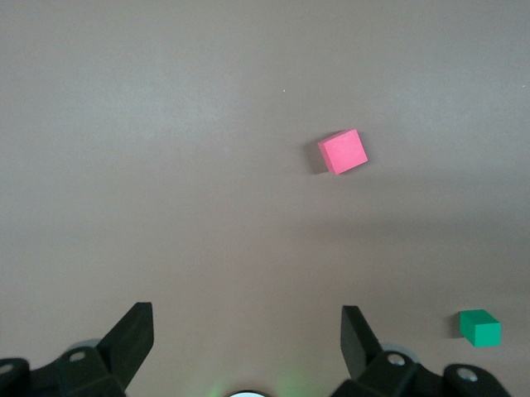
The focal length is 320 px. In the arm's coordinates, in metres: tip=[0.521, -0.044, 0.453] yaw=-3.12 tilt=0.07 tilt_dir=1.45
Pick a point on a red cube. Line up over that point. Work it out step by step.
Red cube: pixel (343, 152)
Going straight down, the gripper lands at: (264, 197)
Offset right in the picture ≈ 0.136 m
Offset up in the picture ≈ 0.083 m
Picture right, in the arm's axes = (cos(yaw), sin(yaw)) = (cos(-3.12), sin(-3.12)) = (-1.000, -0.022)
Picture up, in the arm's axes = (-sin(yaw), cos(yaw)) = (0.022, -1.000)
Move = offset right × picture right + offset up × picture up = 0.136 × (-1.000, -0.022) + 0.083 × (0.022, -1.000) = (-0.134, -0.086) m
Goal = tip + move = (0.521, -0.044) + (-0.134, -0.086) = (0.387, -0.130) m
Length of the move = √((-0.134)² + (-0.086)²) = 0.159 m
Lined up already (within 0.02 m)? 0.159 ≥ 0.02, so no
